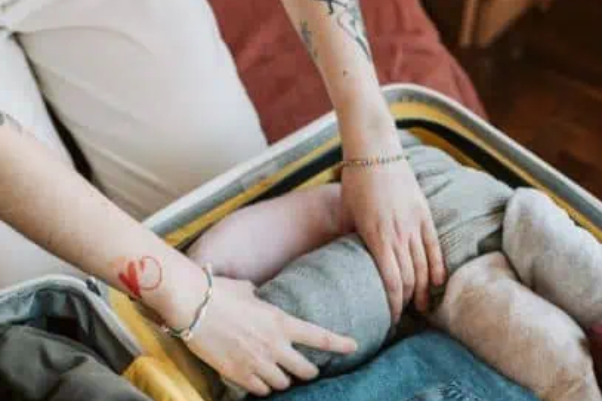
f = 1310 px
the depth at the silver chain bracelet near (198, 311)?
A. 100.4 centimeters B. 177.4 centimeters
A
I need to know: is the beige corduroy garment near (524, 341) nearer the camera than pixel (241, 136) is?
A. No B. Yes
B
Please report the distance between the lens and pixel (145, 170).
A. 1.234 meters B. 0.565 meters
A
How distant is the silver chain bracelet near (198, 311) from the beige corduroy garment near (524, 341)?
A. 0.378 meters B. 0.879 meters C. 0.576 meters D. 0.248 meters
D
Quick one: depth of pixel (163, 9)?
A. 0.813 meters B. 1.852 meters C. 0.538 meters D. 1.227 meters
D
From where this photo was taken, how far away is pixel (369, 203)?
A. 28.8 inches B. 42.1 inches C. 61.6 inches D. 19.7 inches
B
